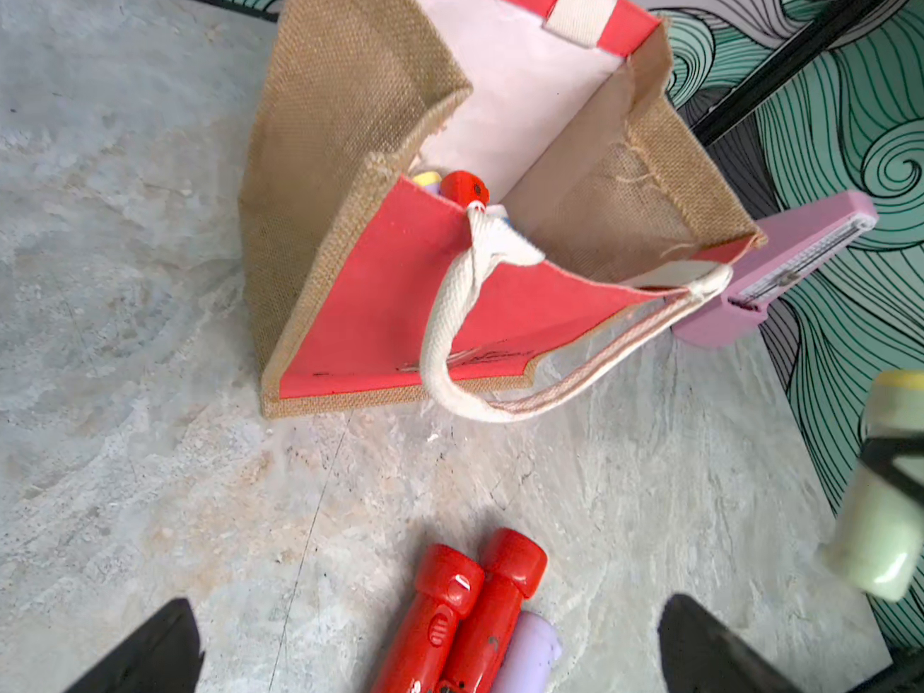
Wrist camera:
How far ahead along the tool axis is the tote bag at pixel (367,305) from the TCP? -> 16.7 cm.
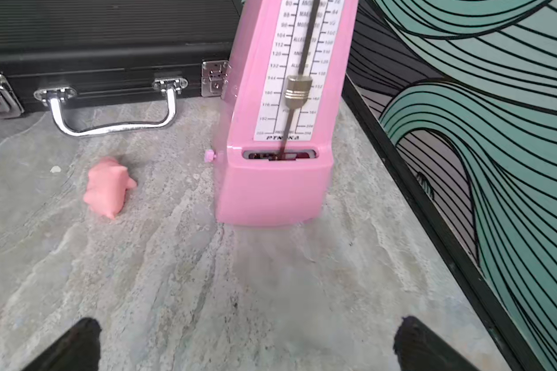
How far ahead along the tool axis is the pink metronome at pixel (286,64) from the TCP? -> 12.8 cm.
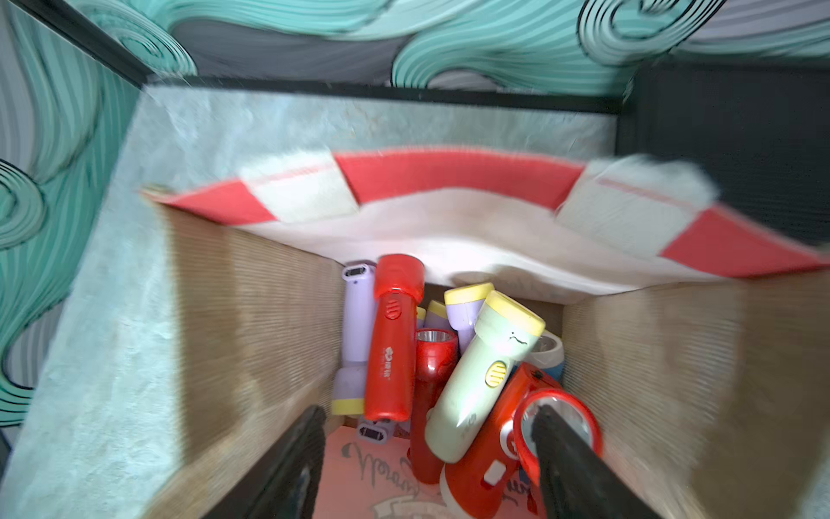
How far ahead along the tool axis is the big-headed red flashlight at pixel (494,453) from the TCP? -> 6.6 cm.
